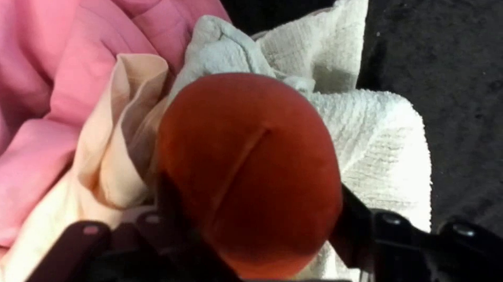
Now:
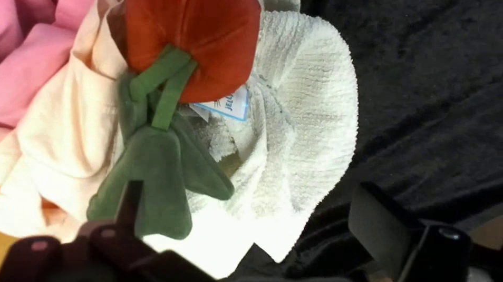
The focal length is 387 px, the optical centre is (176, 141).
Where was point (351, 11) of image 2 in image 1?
[416, 73]
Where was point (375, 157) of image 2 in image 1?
hidden
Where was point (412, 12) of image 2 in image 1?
[491, 70]
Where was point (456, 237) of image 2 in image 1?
on the gripper
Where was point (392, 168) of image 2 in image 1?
hidden
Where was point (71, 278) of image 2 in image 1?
on the gripper
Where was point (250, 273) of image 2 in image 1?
out of view
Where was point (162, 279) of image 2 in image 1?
on the gripper
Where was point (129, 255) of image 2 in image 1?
on the gripper
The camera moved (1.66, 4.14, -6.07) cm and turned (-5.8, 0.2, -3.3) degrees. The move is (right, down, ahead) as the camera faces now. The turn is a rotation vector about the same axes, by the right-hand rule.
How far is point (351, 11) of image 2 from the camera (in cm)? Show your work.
Same point in image 1: (416, 73)
Lens distortion: small
Corrected for the turn = (416, 73) rotated by (5.8, -0.2, 3.3) degrees = (424, 46)
Disparity in x = 424 − 351 = 73 px
Pixels from centre = 424 − 176 = 248 px
Depth = (focal length × move right − pixels from centre × move ahead) / disparity = (387 × 1.66 − 248 × (-6.07)) / 73 = (642.42 − (-1505.36)) / 73 = 2147.78 / 73 = 29.4 cm
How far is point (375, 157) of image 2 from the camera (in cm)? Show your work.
Same point in image 1: hidden, so can't triangulate
Depth ≈ 36.3 cm
